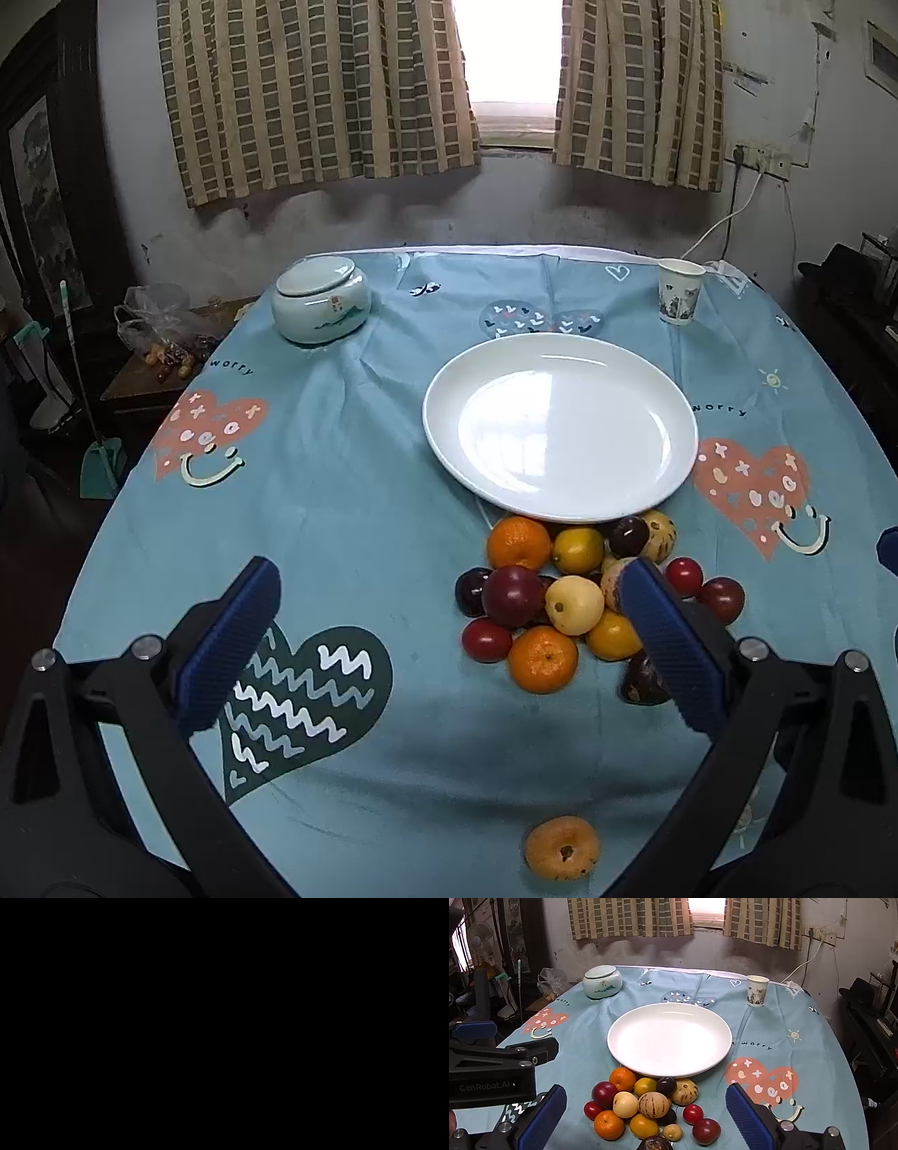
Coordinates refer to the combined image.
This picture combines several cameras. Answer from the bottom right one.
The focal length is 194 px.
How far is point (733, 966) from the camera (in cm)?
107.7
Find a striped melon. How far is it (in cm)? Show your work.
Pixel: (653, 1104)
Opposite edges: (638, 1105), (670, 1105)
Apparent span = 670 - 638 = 32 px
Actual span ~ 4.2 cm
Distance from the camera = focal length * actual span / apparent span = 194 * 4.2 / 32 = 25.5 cm
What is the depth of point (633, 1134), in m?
0.256
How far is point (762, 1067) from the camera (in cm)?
32.4
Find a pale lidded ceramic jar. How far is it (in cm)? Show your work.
Pixel: (603, 982)
Opposite edges: (582, 986), (621, 978)
Apparent span = sqrt((621 - 582)**2 + (986 - 978)**2) = 40 px
Actual span ~ 13.0 cm
Distance from the camera = focal length * actual span / apparent span = 194 * 13.0 / 40 = 63.0 cm
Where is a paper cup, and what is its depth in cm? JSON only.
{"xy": [757, 991], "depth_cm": 47.3}
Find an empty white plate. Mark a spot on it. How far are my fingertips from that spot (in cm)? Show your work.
Where the fingertips would meet: at (648, 1084), depth ~ 12.9 cm
Empty white plate: at (670, 1067), depth ~ 35.0 cm
Forward = object depth - fingertip depth = 35.0 - 12.9 = 22.1 cm
Right of the fingertips ~ 4.2 cm
Down from the fingertips ~ 3.1 cm
Straight-line distance = sqrt(forward**2 + right**2 + down**2) = sqrt(22.1**2 + 4.2**2 + 3.1**2) = 22.7 cm
